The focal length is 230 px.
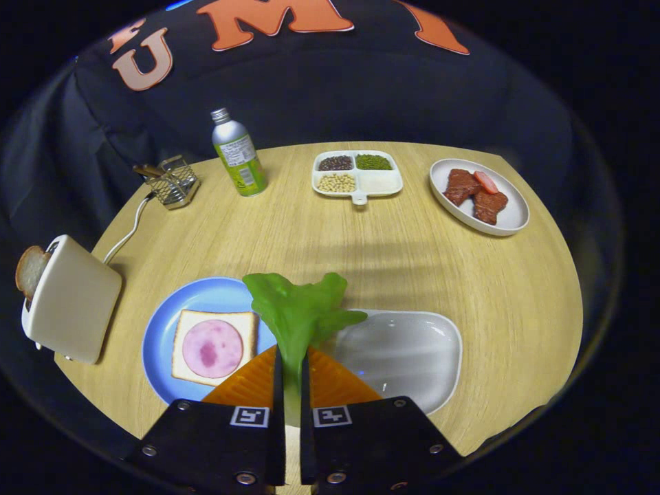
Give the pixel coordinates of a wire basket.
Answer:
(175,182)

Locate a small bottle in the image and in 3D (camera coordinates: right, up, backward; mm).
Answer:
(238, 155), at (-144, 179, -323)

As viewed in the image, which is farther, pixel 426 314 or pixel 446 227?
pixel 446 227

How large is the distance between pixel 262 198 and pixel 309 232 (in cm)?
14.3

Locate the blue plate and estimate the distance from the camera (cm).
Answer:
(170, 330), 21.9 cm

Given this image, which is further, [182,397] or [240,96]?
[240,96]

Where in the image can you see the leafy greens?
[297, 313]

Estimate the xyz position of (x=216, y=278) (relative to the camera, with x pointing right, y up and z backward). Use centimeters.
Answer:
(-13.8, -4.3, -25.0)

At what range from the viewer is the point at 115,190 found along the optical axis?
0.65 metres

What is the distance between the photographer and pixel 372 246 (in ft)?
1.00

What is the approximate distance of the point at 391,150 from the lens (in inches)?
18.23

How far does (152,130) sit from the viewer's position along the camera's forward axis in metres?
0.58

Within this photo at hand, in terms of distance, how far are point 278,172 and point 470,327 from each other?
1.537ft

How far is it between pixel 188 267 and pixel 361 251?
10.63 inches

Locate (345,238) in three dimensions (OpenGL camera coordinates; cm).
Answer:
(2.2, 1.5, -31.9)

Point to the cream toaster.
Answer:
(73, 302)

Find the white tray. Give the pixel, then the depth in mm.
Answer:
[421, 357], 194 mm

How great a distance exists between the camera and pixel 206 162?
0.56 m

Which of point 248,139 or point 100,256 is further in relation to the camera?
point 100,256

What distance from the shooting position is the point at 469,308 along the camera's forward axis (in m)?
0.23

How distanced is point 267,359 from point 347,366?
114 millimetres

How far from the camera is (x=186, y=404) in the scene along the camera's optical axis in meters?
0.05

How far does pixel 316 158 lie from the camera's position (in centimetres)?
44.0
